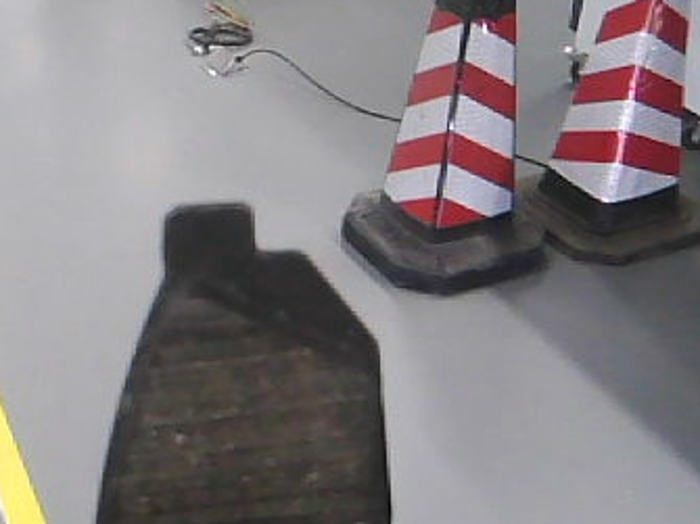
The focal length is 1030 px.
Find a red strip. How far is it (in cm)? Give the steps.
Position in the image: (590, 145)
Edge pixels: (558, 141), (680, 158)
Apparent span = √((680 − 558)² + (158 − 141)²) = 123 px
Physical span ≈ 24.7 cm
Depth = focal length × physical span ÷ apparent span = 1030 × 24.7 ÷ 123 = 206.8 cm
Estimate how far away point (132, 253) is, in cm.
216.0
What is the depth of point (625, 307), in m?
2.02
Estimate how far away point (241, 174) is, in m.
2.46
